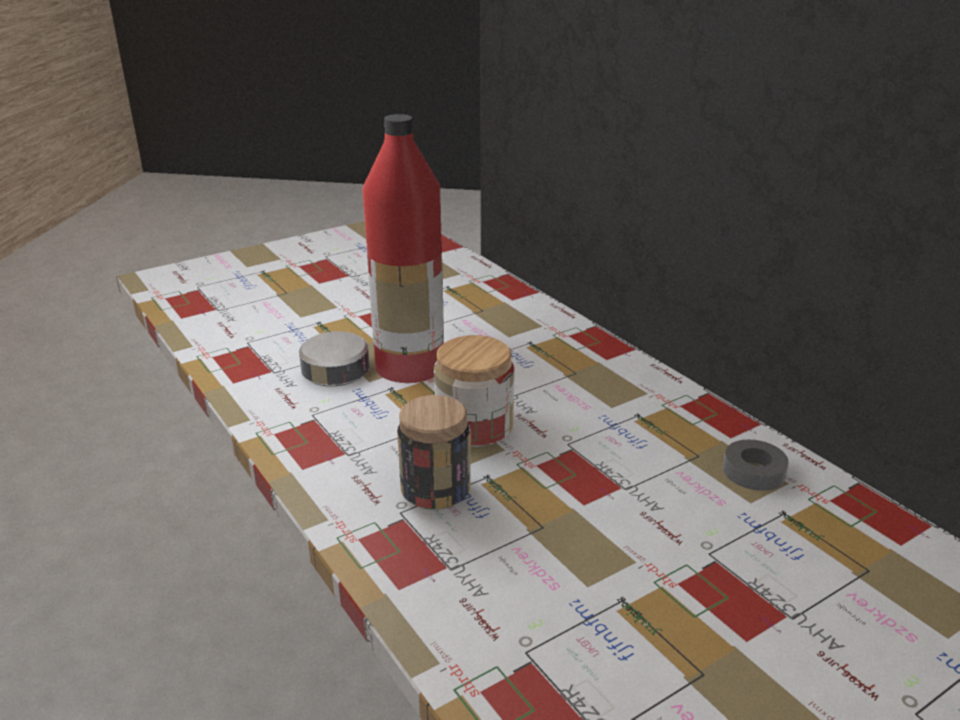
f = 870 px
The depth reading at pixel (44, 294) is 3399 mm.
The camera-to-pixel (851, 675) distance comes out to 685 mm.
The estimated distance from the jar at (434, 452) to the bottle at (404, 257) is 265 mm.
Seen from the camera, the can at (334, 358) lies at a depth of 1050 mm.
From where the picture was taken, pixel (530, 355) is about 1127 mm away.
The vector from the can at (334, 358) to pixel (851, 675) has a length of 642 mm.
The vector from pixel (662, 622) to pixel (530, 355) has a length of 463 mm.
